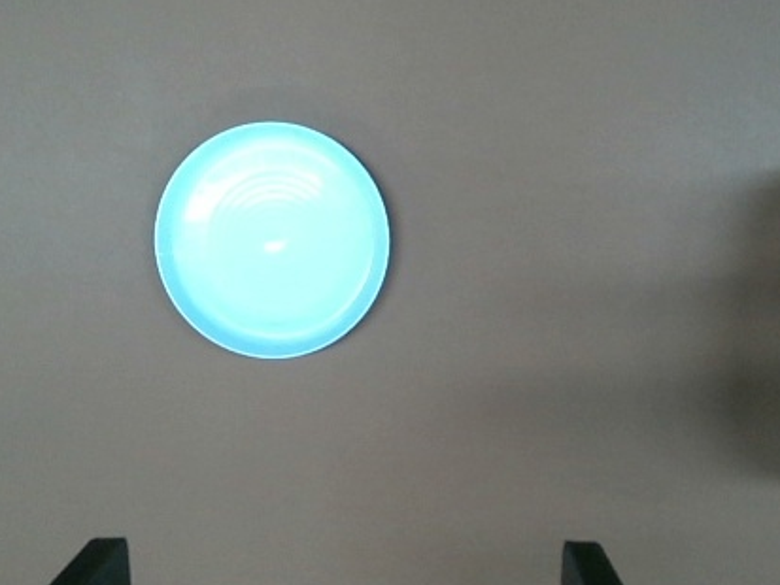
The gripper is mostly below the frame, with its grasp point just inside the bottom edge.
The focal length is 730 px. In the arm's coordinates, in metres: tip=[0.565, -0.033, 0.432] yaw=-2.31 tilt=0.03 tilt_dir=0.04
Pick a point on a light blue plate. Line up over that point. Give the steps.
Light blue plate: pixel (269, 223)
Where the gripper would land: (389, 345)
Gap right in the picture: about -0.094 m
Gap up in the picture: about 0.101 m
Picture right, in the arm's axes = (cos(yaw), sin(yaw)) = (cos(-2.31), sin(-2.31)) = (-0.674, -0.739)
Picture up, in the arm's axes = (-sin(yaw), cos(yaw)) = (0.739, -0.674)
Move = gap right * picture right + gap up * picture up = -0.094 * (-0.674, -0.739) + 0.101 * (0.739, -0.674) = (0.138, 0.001) m
New position = tip + move = (0.565, -0.033) + (0.138, 0.001) = (0.703, -0.032) m
Length of the move = sqrt(0.138^2 + 0.001^2) = 0.138 m
Lined up before moving (within 0.02 m)? 0.138 >= 0.02, so no
